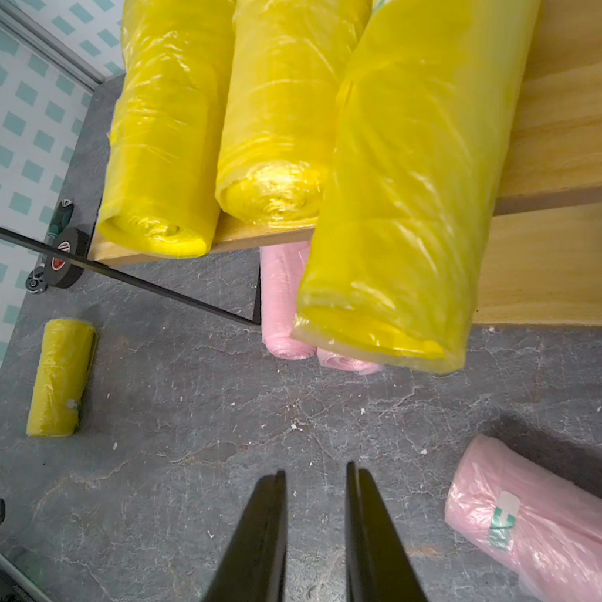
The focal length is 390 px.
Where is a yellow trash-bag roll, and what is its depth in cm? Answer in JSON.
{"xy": [435, 68], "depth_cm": 10.2}
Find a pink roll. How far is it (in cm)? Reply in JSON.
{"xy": [599, 564], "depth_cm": 18.3}
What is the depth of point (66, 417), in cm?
47.5
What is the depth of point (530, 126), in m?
0.130
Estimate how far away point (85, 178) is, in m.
0.683
